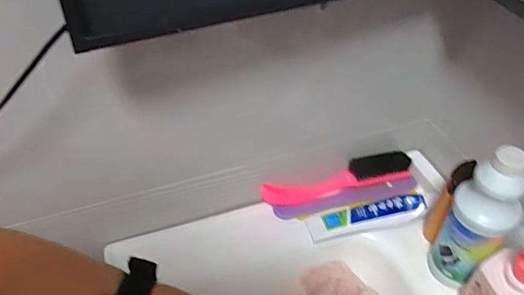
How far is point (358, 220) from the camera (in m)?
0.58
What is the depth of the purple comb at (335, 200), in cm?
63.3
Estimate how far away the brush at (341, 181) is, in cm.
64.3
